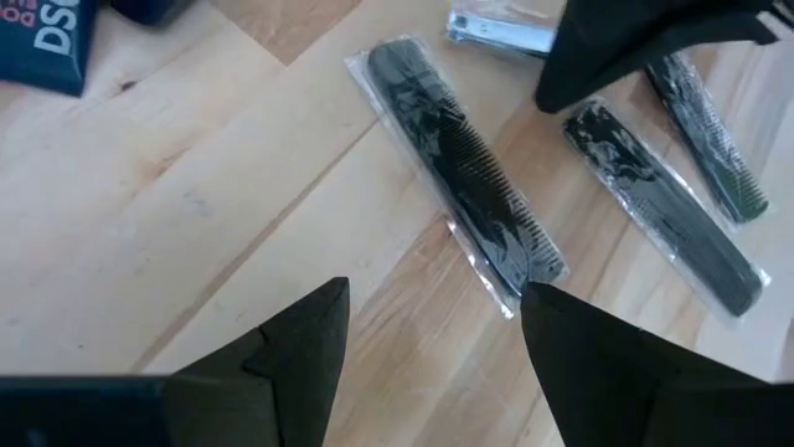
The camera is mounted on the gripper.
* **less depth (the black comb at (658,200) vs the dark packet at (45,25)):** the dark packet
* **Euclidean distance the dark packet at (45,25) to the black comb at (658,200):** 26.5 centimetres
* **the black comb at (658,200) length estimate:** 12.8 centimetres
